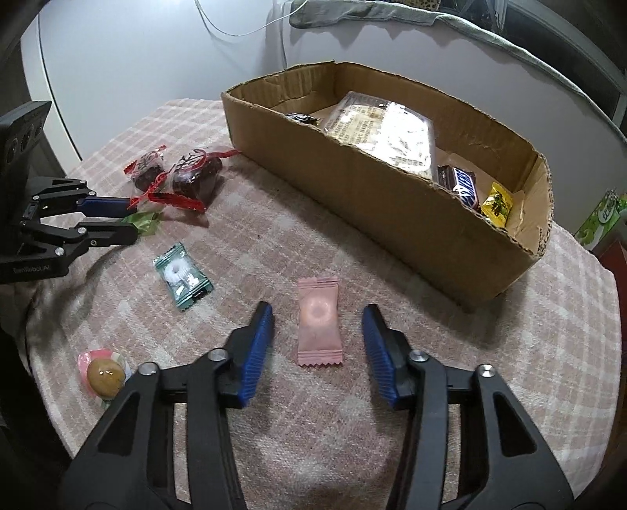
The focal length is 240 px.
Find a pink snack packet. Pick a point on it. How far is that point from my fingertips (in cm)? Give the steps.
Where the fingertips would meet: pixel (316, 314), depth ≈ 12.9 cm
Pink snack packet: pixel (318, 328), depth ≈ 11.8 cm
Forward = object depth − fingertip depth = 11.8 − 12.9 = -1.1 cm
Right of the fingertips ≈ 0.1 cm
Down from the fingertips ≈ 0.4 cm
Total distance = √(forward² + right² + down²) = √((-1.1)² + 0.1² + 0.4²) = 1.2 cm
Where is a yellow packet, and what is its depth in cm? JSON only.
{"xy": [497, 206], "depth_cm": 15.5}
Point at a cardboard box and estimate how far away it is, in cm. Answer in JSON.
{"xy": [471, 259], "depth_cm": 9.8}
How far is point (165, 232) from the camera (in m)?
0.160
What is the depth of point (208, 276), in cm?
14.0
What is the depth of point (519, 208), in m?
0.148
